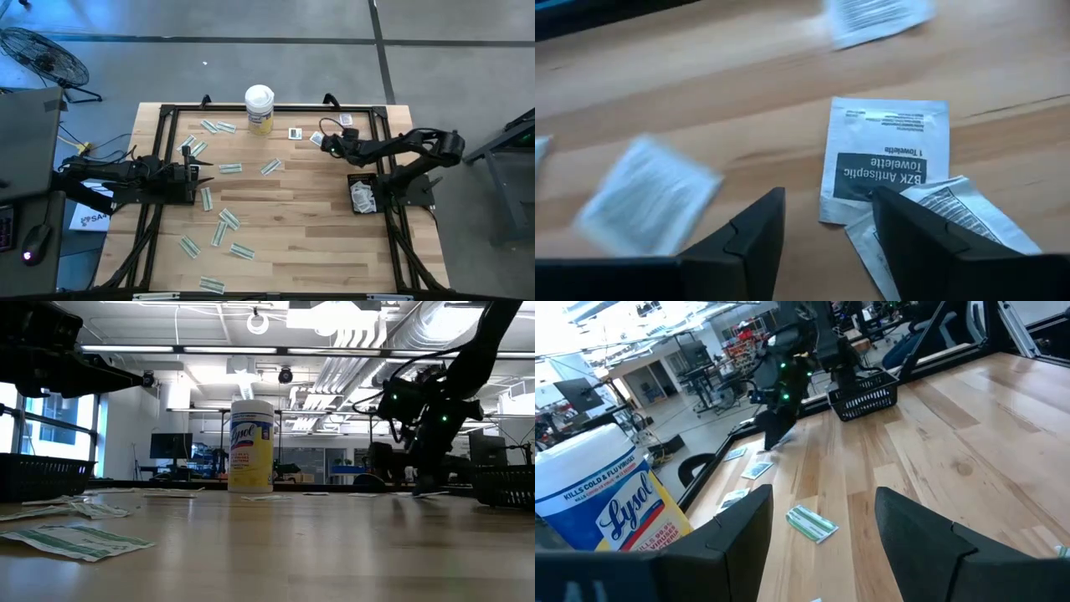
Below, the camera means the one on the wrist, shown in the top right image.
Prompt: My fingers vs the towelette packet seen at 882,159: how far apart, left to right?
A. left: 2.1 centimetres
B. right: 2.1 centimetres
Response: B

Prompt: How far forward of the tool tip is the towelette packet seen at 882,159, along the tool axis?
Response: 0.7 centimetres.

